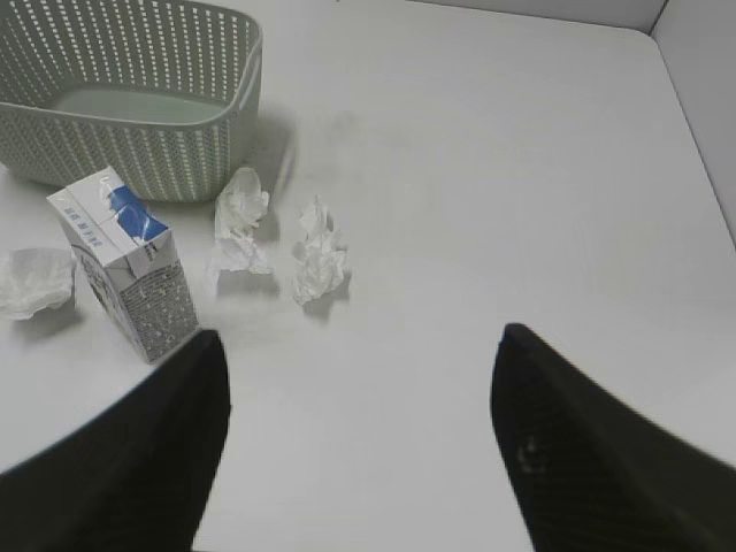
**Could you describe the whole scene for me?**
A grey-green basket sits at the upper left of a white surface, with a small carton and some crumpled white tissues near it. The right side of the surface is mostly empty. Two dark, blurry gripper fingers reach in from the bottom corners.

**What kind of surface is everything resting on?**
Everything is resting on a smooth, plain white tabletop.

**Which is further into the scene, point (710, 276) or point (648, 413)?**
point (710, 276)

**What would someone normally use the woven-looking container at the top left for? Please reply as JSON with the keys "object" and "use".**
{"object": "basket", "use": "holding or carrying small items"}

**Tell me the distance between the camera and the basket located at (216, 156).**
38.9 cm

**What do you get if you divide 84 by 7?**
Dividing 84 by 7 gives 12.

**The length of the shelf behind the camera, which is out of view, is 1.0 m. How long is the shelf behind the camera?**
1.0 m

